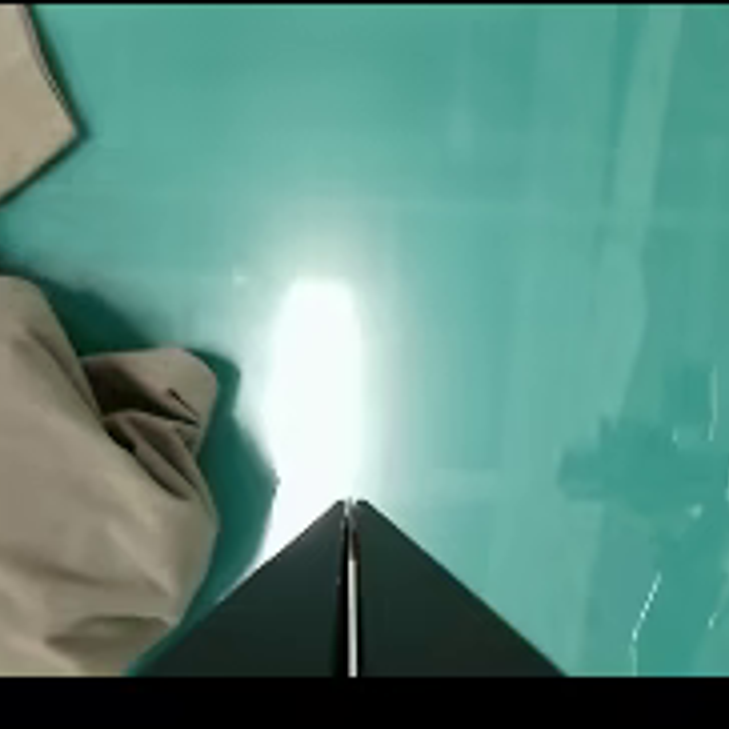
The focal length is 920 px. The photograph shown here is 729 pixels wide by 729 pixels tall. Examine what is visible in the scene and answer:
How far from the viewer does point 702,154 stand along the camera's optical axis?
0.425m

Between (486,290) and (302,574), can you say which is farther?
(486,290)

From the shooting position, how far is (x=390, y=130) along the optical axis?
18.14 inches

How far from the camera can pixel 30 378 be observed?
1.475 ft

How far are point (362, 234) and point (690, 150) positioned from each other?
15.5cm

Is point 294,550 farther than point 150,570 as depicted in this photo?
No

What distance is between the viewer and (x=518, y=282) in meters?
0.441

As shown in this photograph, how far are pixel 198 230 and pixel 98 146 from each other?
79 mm

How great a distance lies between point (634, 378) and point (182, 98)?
0.275 metres

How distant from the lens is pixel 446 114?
17.83 inches

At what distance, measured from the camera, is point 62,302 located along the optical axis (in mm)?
513

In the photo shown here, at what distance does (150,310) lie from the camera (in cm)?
49.7

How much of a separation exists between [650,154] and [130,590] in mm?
323

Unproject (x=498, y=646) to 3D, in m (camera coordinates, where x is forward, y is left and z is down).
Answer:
(0.111, -0.016, 0.034)

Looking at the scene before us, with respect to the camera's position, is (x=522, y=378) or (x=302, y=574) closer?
(x=302, y=574)

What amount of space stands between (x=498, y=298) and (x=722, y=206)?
0.343 ft

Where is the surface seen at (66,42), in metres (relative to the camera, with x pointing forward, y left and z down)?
(0.510, 0.167, -0.181)

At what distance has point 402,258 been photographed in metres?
0.458

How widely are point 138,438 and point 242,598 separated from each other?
0.347 metres

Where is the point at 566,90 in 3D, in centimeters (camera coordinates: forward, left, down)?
(44.1, -9.4, -12.8)

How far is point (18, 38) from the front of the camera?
1.624 feet
